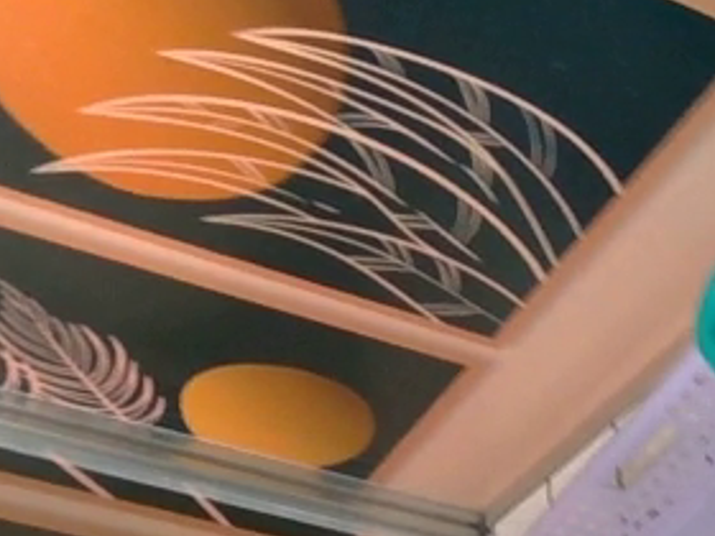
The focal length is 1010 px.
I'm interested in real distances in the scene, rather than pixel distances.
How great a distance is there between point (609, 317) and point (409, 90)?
0.850ft

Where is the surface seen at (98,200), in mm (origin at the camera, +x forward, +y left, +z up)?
(712, 181, 46)

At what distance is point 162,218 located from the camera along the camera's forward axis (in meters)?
0.724

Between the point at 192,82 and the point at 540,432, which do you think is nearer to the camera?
the point at 192,82

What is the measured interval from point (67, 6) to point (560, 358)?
0.453 m

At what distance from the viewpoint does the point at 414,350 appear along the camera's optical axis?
0.821 metres

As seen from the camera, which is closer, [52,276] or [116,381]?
[52,276]

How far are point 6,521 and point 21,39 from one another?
0.444m

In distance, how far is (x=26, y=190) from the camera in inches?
27.94

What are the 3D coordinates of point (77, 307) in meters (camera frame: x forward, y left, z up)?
(0.805, 0.223, -0.033)

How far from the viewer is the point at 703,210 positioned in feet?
2.249

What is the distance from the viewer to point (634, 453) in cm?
64.2

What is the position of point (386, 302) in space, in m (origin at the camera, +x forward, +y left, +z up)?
(0.776, -0.022, -0.028)

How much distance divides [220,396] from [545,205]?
0.351 metres

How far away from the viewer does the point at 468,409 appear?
2.875 feet

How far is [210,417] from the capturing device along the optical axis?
913mm

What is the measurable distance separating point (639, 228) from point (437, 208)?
13.9cm

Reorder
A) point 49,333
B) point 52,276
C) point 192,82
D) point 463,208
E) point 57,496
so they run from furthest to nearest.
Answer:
point 57,496, point 49,333, point 52,276, point 463,208, point 192,82

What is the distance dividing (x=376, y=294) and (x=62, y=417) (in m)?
0.340

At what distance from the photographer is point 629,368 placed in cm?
81.4

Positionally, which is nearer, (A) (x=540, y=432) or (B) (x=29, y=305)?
(B) (x=29, y=305)

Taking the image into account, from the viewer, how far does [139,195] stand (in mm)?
707

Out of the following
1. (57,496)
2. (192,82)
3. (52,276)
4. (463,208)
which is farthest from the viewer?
(57,496)
